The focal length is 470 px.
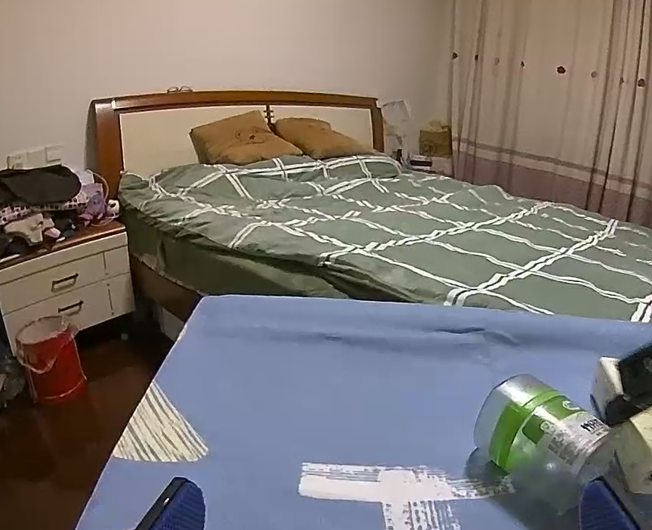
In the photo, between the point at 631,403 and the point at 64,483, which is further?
the point at 64,483

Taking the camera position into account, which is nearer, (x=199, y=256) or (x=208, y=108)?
(x=199, y=256)

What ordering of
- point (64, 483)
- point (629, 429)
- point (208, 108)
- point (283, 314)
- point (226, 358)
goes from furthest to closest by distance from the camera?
point (208, 108)
point (64, 483)
point (283, 314)
point (226, 358)
point (629, 429)

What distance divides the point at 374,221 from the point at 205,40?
1484 millimetres

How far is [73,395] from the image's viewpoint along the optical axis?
1.503 meters

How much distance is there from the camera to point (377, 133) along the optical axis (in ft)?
10.407

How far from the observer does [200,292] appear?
1.470 m

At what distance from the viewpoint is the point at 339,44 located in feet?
9.170

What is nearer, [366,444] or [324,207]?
[366,444]

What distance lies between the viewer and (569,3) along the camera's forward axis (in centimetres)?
258.8

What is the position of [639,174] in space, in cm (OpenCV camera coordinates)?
(198.3, -69.4, 249.9)

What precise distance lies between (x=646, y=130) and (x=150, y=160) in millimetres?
2900

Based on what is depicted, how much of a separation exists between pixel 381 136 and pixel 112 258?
208.9 cm

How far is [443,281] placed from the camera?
101.8cm

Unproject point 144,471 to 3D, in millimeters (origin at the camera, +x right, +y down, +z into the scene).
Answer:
(-107, 111, 231)

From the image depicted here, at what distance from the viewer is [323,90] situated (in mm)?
2826

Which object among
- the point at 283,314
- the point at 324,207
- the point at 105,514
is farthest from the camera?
the point at 324,207

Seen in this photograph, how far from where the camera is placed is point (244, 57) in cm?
239.0

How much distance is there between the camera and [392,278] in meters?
1.033

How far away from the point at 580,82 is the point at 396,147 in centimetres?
143.9

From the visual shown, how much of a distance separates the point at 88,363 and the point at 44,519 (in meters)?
0.813

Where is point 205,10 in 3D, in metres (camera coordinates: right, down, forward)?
(-0.663, -1.364, 2.145)
